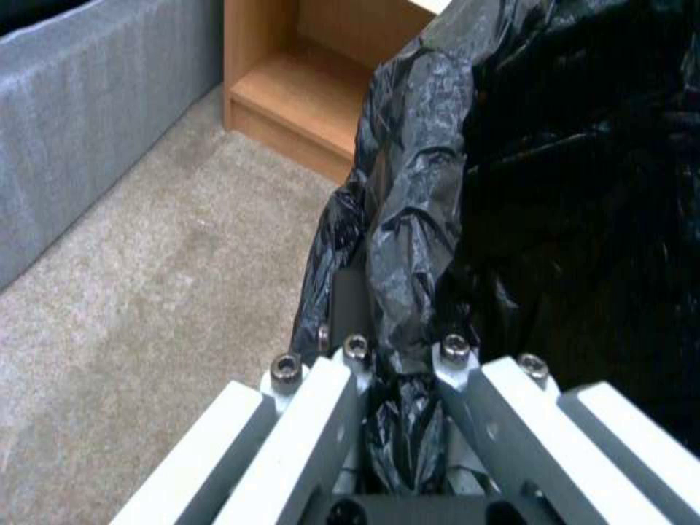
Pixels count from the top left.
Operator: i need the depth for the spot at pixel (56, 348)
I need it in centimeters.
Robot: 39.9 centimeters.
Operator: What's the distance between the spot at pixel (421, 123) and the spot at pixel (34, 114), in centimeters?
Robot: 46.3 centimeters.
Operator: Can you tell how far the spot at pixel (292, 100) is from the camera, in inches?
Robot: 26.6 inches.
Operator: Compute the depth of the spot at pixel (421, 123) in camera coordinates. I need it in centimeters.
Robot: 12.3 centimeters.
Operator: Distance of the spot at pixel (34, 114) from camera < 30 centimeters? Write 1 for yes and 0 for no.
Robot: 0
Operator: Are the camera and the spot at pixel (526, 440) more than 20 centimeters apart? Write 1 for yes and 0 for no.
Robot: 0
